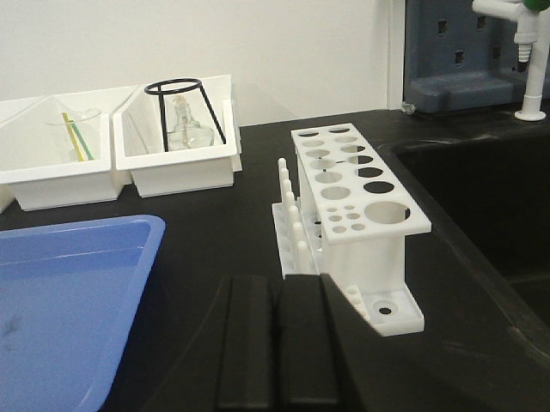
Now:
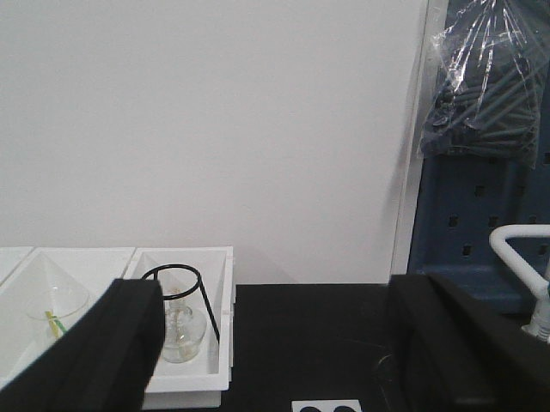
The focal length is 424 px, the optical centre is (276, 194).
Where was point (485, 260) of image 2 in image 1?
[478, 65]
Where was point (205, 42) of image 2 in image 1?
out of view
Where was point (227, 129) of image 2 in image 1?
out of view
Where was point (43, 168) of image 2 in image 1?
[42, 21]
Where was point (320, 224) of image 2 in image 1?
[314, 51]
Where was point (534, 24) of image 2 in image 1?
out of view
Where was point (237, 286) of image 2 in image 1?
[240, 126]
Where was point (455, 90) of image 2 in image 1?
out of view
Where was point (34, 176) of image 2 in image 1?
[35, 30]
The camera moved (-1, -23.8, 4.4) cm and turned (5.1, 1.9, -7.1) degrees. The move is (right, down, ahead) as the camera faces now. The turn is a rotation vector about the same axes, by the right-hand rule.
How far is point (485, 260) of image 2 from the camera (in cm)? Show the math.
In image 1: (478, 65)
Lens distortion: small
Without the rotation = (478, 65) rotated by (-5.1, -1.9, 7.1) degrees = (469, 131)
Shift in y = 131 - 260 = -129 px
Pixels from centre = 131 - 194 = -63 px
Depth = (focal length × move down - pixels from centre × move ahead) / shift = (424 × (-23.8) - (-63) × 4.4) / (-129) = (-10091.2 - (-277.2)) / (-129) = -9814 / (-129) = 76.1 cm
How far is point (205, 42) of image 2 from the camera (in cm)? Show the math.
In image 1: out of view, so can't triangulate
Estimated depth ≈ 64.1 cm
